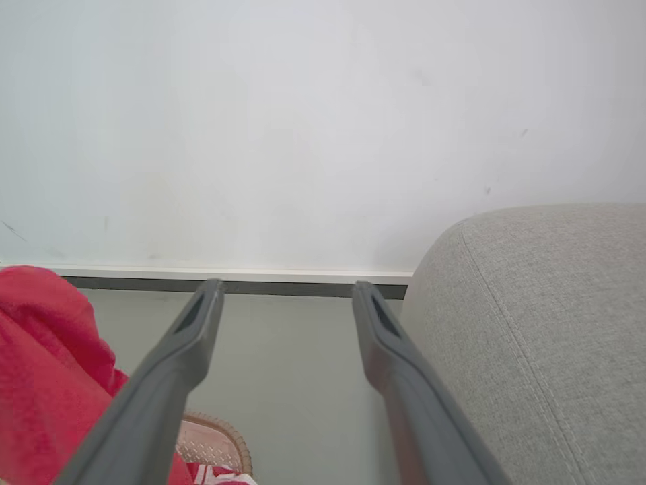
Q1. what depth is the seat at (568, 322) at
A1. about 228 millimetres

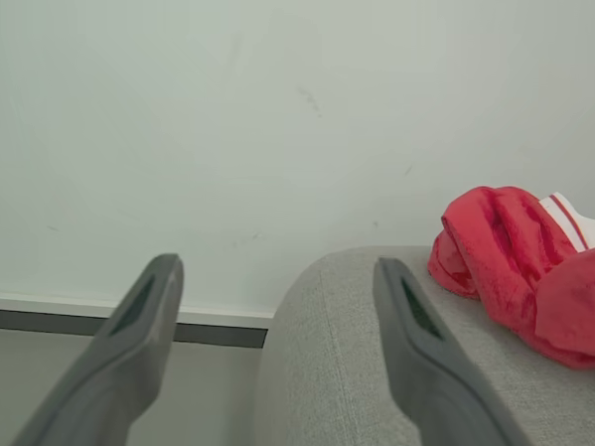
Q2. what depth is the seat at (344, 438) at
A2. about 300 millimetres

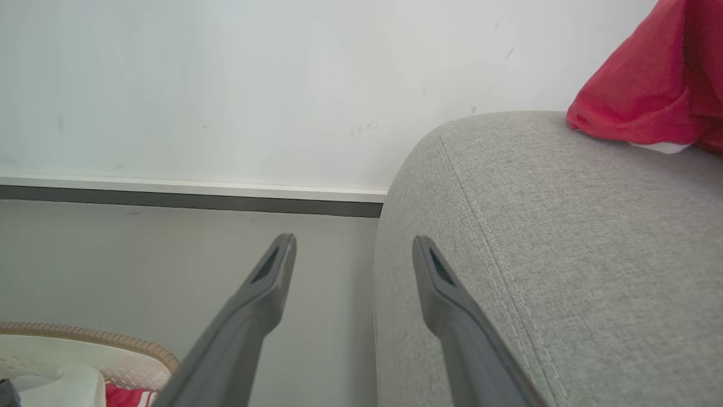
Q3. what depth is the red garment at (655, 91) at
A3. about 181 millimetres

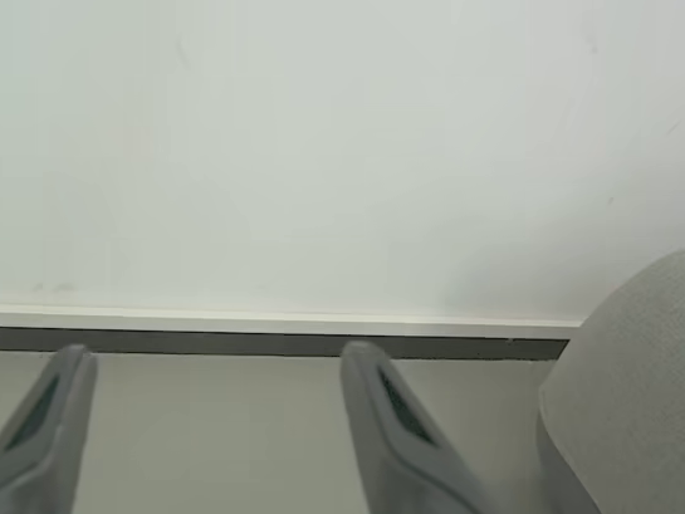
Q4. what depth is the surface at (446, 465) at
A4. about 80 millimetres

